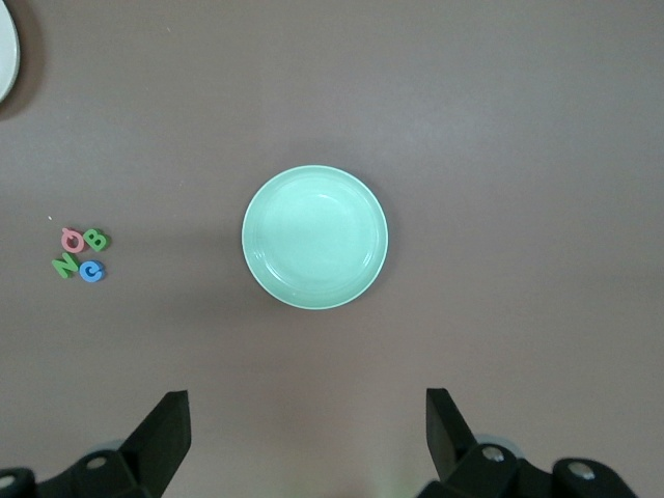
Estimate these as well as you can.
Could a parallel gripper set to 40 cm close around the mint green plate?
Yes

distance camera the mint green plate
Approximately 56.5 cm

